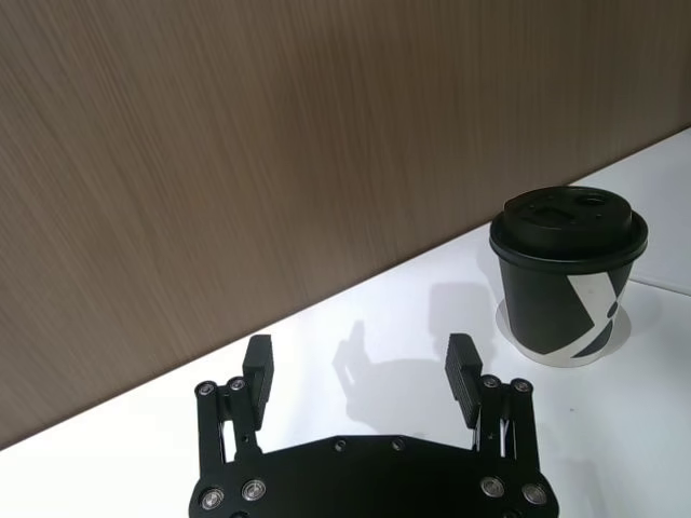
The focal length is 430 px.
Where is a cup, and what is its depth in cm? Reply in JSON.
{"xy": [567, 283], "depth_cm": 23.8}
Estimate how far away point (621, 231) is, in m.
0.226
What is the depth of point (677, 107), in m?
0.568
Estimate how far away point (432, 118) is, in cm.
39.9
